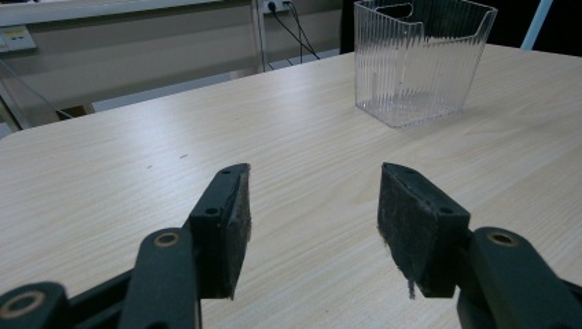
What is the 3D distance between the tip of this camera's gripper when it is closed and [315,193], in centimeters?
12.4

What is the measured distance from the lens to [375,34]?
0.950ft

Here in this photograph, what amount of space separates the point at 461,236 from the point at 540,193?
0.685ft

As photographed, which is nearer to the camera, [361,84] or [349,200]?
[349,200]

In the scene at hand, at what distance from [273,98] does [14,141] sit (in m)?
0.316

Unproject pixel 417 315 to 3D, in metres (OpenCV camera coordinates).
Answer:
(0.065, 0.077, 0.151)

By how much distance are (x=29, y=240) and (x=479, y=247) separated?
0.274 m

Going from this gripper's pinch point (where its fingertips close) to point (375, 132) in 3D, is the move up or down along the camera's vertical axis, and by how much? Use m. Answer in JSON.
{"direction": "up", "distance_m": 0.042}

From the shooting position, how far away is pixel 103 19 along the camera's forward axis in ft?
3.857

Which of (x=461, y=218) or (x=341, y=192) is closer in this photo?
(x=461, y=218)

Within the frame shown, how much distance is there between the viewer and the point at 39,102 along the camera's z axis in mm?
1189

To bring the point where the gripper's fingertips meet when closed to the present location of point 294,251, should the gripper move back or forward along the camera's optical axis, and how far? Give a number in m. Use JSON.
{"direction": "forward", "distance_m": 0.077}

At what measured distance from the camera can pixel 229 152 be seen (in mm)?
297

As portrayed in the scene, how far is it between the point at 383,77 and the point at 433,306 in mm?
217

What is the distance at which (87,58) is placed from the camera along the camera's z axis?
120.7cm

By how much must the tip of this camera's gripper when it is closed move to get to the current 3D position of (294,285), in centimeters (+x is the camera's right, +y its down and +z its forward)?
(-0.8, 6.2, 5.7)

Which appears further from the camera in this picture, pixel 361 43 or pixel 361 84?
pixel 361 84

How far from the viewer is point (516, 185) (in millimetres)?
229

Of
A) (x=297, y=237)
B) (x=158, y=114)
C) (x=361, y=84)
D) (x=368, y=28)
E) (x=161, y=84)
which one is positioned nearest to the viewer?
(x=297, y=237)

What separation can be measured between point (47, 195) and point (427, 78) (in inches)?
14.34

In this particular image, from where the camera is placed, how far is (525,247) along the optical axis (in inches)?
2.37

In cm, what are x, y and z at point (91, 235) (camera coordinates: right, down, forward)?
(-14.3, 5.1, 21.2)

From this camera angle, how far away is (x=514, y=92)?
37.8 centimetres

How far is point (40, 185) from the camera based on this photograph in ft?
0.879

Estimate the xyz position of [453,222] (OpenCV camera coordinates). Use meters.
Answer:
(0.038, 0.013, 0.069)

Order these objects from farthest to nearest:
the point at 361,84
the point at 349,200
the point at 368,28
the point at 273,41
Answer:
the point at 273,41 > the point at 361,84 > the point at 368,28 > the point at 349,200

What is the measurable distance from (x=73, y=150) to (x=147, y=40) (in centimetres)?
116.4
